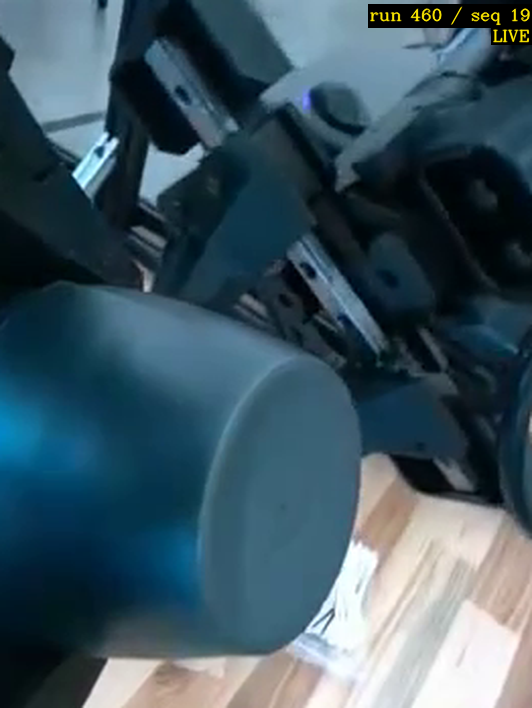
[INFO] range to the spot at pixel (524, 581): 19.6 inches
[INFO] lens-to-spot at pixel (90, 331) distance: 3.0 inches
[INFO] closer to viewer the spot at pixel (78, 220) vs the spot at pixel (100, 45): The spot at pixel (78, 220)
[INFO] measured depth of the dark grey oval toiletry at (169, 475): 2.6 inches
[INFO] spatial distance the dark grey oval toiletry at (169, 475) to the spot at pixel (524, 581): 19.8 inches
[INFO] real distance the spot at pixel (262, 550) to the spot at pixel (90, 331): 1.3 inches
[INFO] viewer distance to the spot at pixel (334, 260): 7.8 inches
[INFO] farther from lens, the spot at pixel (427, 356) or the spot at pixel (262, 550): The spot at pixel (427, 356)
